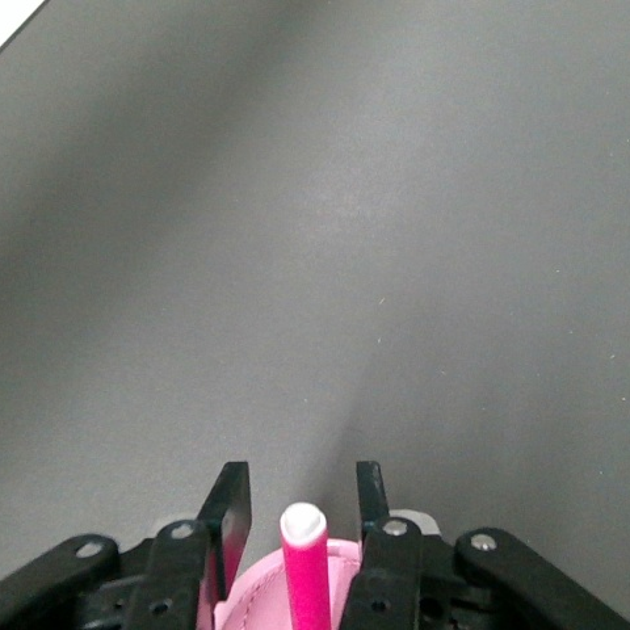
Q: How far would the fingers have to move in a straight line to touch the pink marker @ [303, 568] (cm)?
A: approximately 2.3 centimetres
